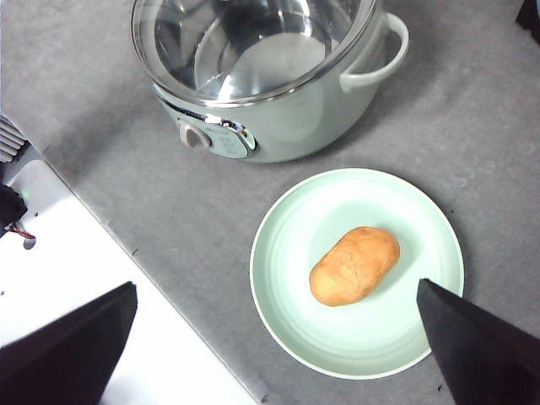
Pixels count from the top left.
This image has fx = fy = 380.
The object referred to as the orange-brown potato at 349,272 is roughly 0.086 meters long.
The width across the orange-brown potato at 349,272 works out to 0.051 meters.
